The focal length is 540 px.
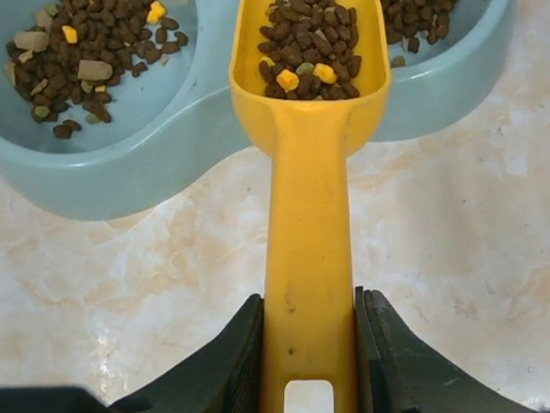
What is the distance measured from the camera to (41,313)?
0.961ft

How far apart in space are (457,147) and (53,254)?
9.00 inches

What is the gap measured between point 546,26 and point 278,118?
0.716 ft

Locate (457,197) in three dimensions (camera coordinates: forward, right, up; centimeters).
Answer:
(28.5, 10.0, 0.5)

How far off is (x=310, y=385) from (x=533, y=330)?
202 mm

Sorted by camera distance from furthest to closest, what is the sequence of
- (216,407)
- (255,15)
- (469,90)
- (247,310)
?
(469,90) > (255,15) > (247,310) > (216,407)

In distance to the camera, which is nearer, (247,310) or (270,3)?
(247,310)

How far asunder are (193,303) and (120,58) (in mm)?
141

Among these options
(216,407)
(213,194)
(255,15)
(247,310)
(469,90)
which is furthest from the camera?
(213,194)

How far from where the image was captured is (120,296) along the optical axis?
0.291 m

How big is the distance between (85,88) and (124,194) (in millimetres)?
69

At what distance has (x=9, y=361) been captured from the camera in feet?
0.949

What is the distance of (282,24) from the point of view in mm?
223

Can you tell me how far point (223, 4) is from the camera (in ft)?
0.850

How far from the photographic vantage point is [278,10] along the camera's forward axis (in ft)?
0.757

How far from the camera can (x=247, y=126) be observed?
0.188 meters

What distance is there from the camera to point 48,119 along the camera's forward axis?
30.7cm

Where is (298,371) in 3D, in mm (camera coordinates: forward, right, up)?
(114, 5, -36)

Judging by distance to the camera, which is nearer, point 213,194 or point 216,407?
point 216,407

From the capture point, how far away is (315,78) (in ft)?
0.676

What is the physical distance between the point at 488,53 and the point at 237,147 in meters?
0.138

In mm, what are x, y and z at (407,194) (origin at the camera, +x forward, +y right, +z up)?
(288, 73, 6)

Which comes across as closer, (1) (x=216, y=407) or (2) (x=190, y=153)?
(1) (x=216, y=407)
